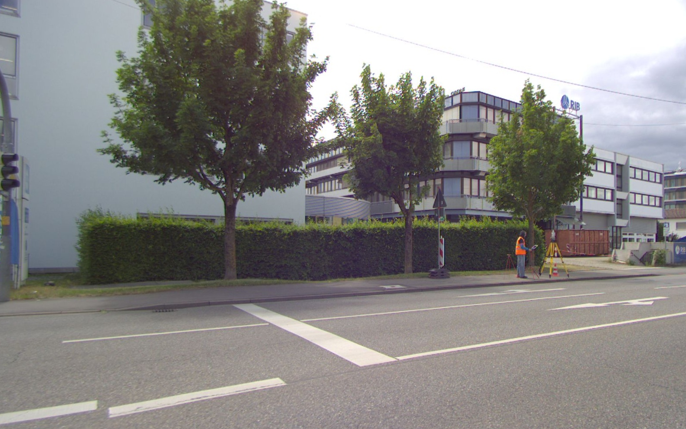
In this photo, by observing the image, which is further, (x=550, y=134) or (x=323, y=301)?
(x=550, y=134)

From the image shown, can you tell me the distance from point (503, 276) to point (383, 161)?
21.2 feet

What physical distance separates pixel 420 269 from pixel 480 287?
15.0ft

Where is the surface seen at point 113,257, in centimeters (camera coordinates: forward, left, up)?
(1560, 818, -148)

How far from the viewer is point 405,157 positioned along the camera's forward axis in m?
17.0

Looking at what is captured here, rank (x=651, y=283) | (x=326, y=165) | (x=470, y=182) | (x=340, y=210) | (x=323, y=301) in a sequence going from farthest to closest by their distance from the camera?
(x=326, y=165), (x=470, y=182), (x=340, y=210), (x=651, y=283), (x=323, y=301)

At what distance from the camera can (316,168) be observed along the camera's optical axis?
7240 cm

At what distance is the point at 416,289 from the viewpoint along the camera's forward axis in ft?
38.8

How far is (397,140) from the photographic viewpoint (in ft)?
55.3

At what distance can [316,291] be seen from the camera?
11513 mm

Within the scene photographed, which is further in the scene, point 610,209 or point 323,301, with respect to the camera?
point 610,209

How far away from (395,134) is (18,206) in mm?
12579

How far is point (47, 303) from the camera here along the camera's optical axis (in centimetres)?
907

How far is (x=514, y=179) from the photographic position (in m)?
20.4

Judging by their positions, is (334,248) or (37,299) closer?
(37,299)

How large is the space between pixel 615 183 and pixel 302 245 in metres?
58.2

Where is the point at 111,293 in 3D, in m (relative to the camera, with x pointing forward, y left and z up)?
(10.28, 5.45, -1.80)

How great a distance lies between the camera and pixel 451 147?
42.1m

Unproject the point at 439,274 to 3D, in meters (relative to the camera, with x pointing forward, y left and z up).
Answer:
(15.14, -3.46, -2.07)

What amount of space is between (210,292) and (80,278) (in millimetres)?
5393

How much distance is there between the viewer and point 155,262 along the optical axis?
16251mm

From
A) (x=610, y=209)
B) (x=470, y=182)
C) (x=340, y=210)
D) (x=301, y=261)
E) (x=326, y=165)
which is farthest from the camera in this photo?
(x=326, y=165)

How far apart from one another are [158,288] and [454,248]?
1378 cm
